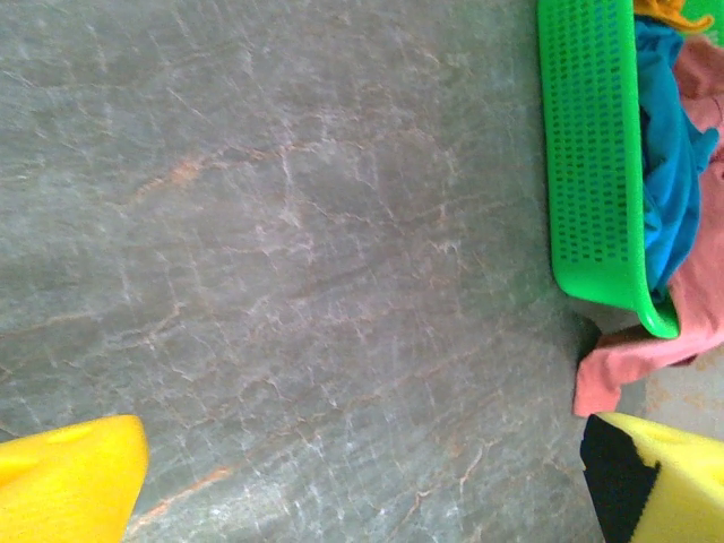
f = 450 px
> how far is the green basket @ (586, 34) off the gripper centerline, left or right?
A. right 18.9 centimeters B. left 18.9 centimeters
A.
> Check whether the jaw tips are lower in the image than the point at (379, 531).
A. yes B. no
B.
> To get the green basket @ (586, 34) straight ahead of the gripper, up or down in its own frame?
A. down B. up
B.
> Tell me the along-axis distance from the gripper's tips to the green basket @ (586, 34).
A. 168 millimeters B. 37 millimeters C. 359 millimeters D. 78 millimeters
C.
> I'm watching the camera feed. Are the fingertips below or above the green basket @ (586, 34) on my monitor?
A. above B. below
B.
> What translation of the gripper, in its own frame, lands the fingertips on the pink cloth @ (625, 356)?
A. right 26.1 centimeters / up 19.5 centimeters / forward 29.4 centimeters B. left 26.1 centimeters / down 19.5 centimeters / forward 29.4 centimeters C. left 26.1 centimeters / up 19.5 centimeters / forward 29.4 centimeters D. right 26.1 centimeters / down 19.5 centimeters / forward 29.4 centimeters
D.
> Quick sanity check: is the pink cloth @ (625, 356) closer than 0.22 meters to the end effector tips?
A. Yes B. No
B.
